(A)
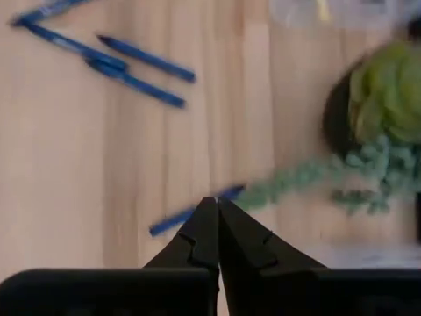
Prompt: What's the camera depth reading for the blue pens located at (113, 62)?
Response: Estimated at 22.7 centimeters.

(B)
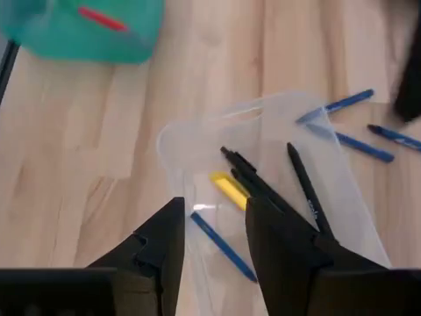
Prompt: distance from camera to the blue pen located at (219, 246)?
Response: Looks like 28.2 centimeters.

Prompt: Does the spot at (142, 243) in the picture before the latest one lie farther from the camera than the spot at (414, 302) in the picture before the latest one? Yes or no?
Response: Yes

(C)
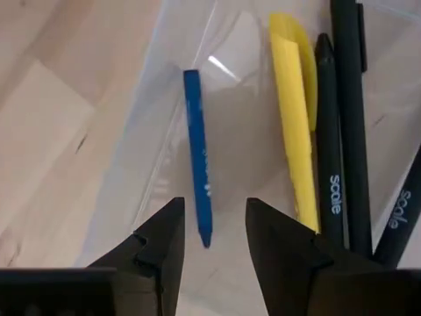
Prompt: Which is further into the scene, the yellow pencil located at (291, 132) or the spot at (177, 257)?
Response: The yellow pencil located at (291, 132), it's more distant.

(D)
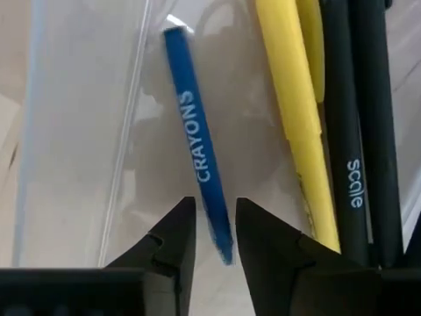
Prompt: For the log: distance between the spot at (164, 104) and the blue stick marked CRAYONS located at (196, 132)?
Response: It's about 1.8 centimeters.

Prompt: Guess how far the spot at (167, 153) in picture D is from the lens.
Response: It's 10.7 centimeters away.

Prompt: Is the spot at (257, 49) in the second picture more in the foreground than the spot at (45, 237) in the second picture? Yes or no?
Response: No

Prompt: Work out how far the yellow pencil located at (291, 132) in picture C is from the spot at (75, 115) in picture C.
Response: I get 10.8 centimeters.

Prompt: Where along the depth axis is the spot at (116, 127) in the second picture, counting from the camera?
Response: Somewhere near 33.0 centimeters.

